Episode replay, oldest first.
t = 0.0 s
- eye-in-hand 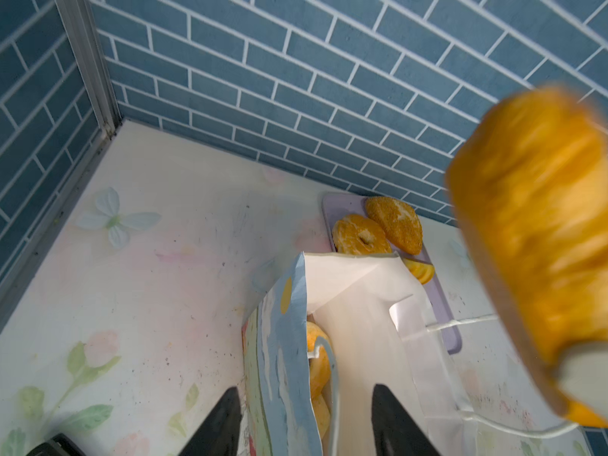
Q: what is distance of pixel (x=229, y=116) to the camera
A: 54.7 cm.
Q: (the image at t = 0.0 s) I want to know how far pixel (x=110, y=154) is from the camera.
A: 50.5 cm.
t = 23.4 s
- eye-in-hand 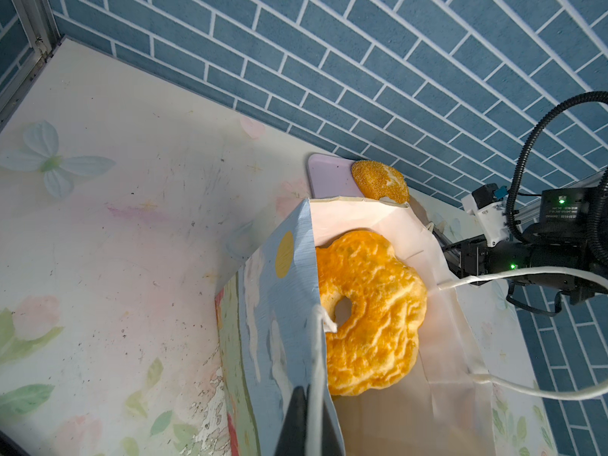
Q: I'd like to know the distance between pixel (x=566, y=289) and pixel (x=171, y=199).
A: 54.4 cm.
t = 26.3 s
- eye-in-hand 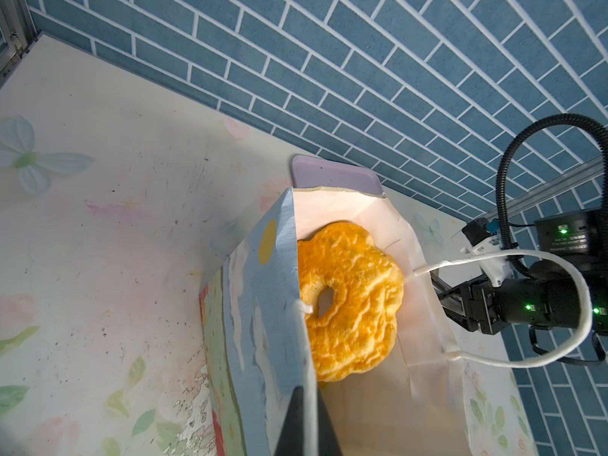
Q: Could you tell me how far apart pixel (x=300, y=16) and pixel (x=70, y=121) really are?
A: 37.9 cm.
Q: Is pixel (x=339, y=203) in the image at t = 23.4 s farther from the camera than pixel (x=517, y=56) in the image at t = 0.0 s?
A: No.
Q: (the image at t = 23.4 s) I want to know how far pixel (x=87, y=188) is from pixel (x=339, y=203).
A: 36.5 cm.
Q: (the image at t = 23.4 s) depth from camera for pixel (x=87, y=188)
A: 35.4 cm.
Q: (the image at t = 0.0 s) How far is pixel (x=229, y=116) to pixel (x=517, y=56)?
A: 51.8 cm.
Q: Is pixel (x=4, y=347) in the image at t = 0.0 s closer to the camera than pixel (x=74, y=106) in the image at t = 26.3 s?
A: Yes.
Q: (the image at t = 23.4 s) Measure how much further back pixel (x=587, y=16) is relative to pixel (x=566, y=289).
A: 9.9 cm.
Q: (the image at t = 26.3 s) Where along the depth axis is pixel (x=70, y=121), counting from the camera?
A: 39.4 cm.
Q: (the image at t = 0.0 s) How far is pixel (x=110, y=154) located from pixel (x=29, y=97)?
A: 13.3 cm.
